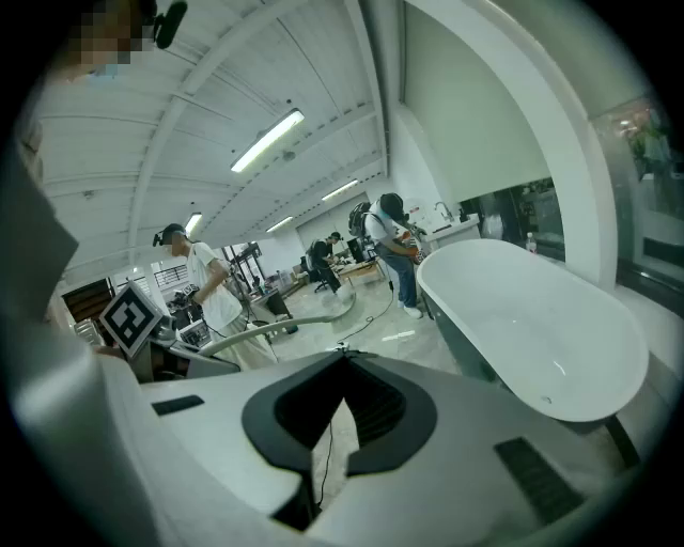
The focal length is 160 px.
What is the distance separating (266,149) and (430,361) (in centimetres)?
333.6

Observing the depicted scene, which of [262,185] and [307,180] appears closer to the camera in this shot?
[262,185]

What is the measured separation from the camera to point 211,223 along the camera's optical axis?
3.257 m

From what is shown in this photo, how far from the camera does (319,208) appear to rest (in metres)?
4.631

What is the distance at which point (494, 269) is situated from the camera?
0.881 m

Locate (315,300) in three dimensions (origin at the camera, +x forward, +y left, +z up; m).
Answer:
(3.801, 0.662, -0.688)

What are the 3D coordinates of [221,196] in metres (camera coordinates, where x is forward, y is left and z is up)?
(2.562, 2.393, 1.499)

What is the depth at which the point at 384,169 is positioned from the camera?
426.4 cm

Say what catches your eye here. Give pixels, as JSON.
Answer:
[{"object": "green handle", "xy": [263, 328]}, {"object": "bathtub", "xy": [534, 321]}]

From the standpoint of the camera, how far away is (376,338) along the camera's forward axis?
1.577m

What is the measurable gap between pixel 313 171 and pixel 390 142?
1.822m

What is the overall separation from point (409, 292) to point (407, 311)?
24.4 centimetres

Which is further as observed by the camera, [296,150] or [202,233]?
[202,233]

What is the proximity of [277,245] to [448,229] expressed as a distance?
4.592 metres

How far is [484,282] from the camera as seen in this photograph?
94.8cm

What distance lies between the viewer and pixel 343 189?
4.283 metres

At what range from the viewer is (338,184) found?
4.279m

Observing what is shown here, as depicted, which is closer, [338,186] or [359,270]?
[359,270]
